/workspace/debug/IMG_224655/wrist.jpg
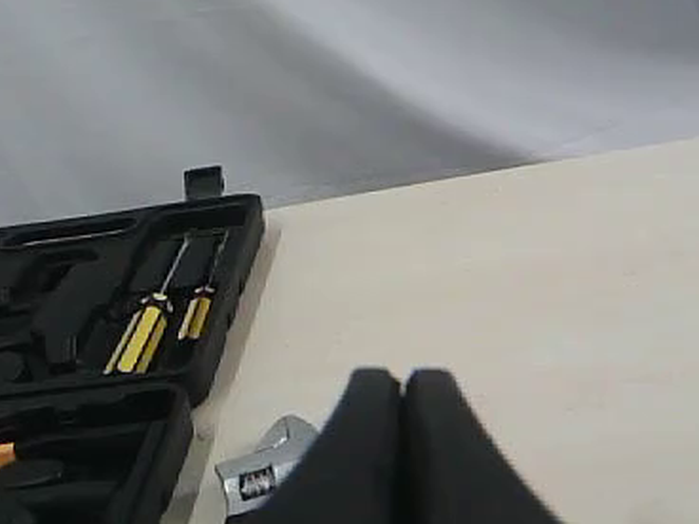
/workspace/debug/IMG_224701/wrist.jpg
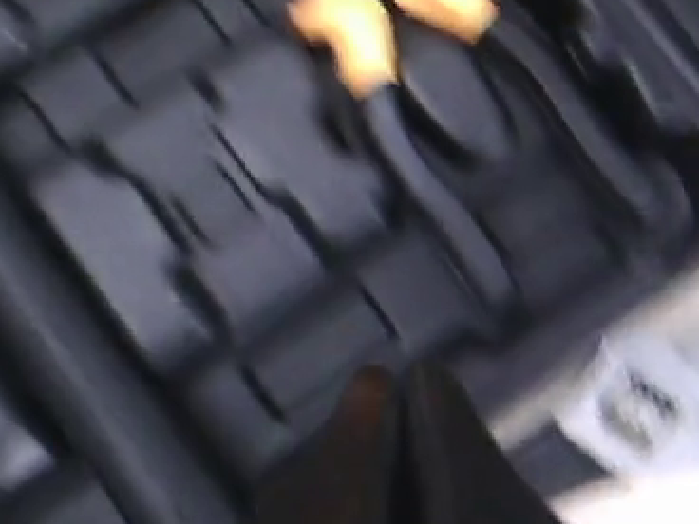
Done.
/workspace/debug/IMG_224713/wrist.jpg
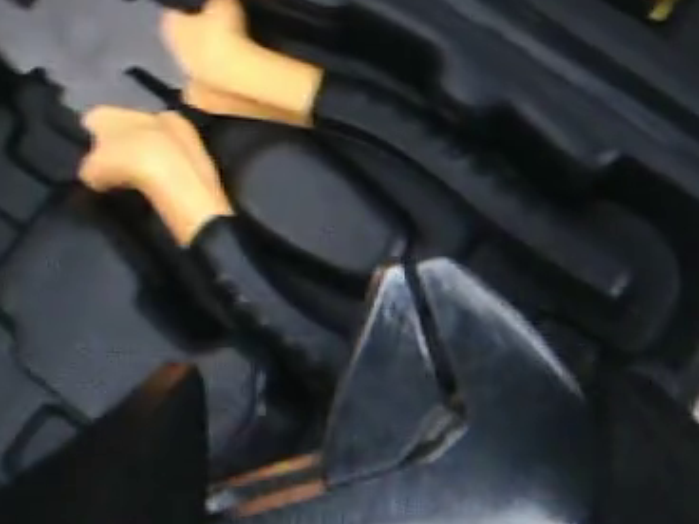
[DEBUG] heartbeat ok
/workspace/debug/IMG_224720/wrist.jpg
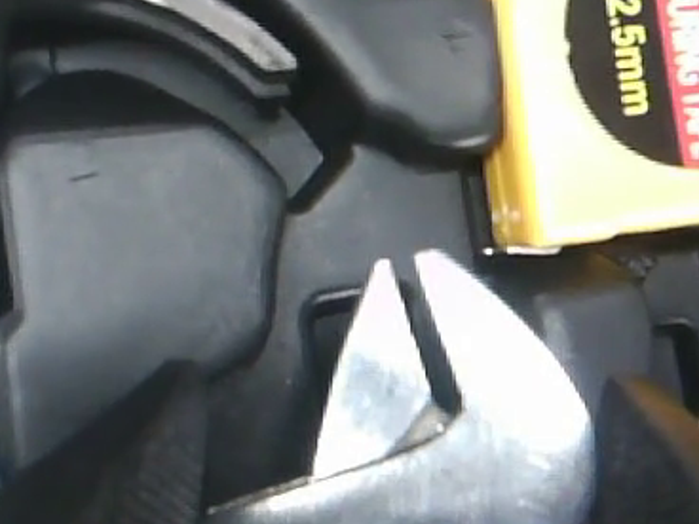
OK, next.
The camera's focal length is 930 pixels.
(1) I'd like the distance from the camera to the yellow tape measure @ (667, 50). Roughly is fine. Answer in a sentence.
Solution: The depth of the yellow tape measure @ (667, 50) is 14 cm.
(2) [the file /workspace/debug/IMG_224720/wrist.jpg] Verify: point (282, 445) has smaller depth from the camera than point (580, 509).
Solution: No.
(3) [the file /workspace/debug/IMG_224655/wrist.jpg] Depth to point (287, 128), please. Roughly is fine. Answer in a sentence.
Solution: The estimated depth of point (287, 128) from the camera is 78 cm.
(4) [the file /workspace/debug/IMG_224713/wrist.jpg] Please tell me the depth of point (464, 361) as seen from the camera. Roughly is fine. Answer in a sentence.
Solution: Point (464, 361) lies at roughly 12 cm from the camera.
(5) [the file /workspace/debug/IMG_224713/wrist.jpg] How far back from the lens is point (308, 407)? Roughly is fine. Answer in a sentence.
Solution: Point (308, 407) has a depth from the camera of 17 cm.
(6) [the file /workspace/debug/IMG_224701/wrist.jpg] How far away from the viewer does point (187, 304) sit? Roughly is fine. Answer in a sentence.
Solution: Looking through the camera, point (187, 304) is about 22 cm away.
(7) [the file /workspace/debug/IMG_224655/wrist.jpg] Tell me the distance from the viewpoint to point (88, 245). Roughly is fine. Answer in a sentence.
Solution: The range from the camera to point (88, 245) is 63 cm.
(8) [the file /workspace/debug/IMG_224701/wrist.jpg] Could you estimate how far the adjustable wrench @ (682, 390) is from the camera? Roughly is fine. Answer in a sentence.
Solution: In camera coordinates, the adjustable wrench @ (682, 390) has a depth of 23 cm.
